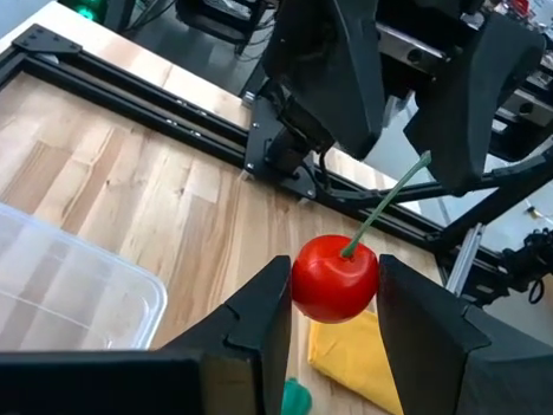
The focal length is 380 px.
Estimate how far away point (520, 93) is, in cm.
17.9
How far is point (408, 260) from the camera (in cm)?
69.5
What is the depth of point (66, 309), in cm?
34.0
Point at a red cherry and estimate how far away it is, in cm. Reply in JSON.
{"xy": [334, 280], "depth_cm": 9.6}
